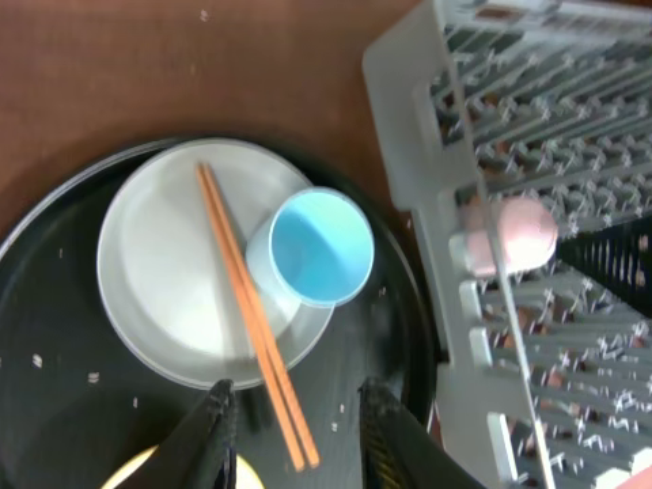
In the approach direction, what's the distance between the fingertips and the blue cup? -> For the fingertips to be even with the blue cup, the arm must advance 22.0 cm.
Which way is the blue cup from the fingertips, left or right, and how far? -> In the left-right direction, the blue cup is displaced from the claw by 0.5 cm right.
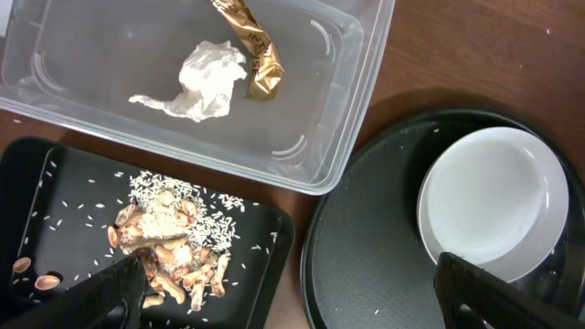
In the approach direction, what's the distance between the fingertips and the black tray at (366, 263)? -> For the fingertips to be even with the black tray at (366, 263), the arm must advance 19.3 cm.
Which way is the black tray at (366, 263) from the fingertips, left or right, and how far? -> In the left-right direction, the black tray at (366, 263) is displaced from the claw by 8.8 cm right.
